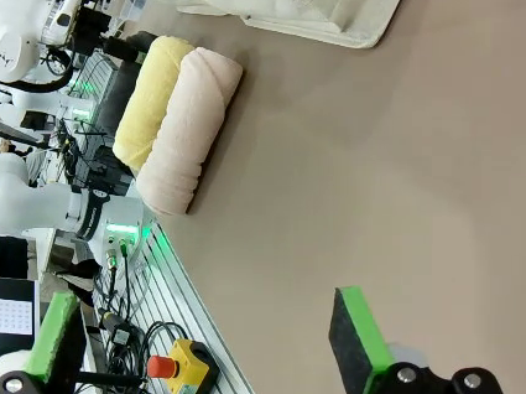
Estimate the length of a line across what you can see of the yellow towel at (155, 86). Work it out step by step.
Real size ≈ 20.8 cm
Endpoints: (124, 161), (175, 39)
Size in the image = √((175 − 124)² + (161 − 39)²) = 132 px
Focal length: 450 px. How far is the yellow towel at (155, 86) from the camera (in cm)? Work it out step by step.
Distance = focal length × real size / size in the image = 450 × 20.8 / 132 = 70.9 cm
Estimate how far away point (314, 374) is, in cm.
33.1
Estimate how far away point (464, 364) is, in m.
0.226
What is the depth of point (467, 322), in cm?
23.4
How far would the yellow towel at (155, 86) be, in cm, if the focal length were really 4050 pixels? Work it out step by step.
Distance = focal length × real size / size in the image = 4050 × 20.8 / 132 = 638.2 cm
